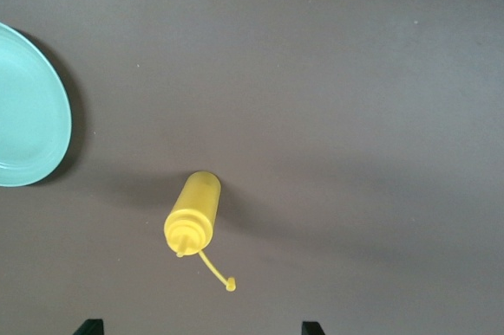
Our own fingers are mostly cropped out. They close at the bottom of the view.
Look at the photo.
- How deep is the yellow mustard bottle located at (190, 220) relative to the fingertips, in the gripper's pointing direction?
- approximately 155 mm
- Tell me whether the yellow mustard bottle located at (190, 220) is left or right of the end effector.
- left
- Determine how far the end effector tips are from the mint-green plate located at (9, 107).
- approximately 409 mm
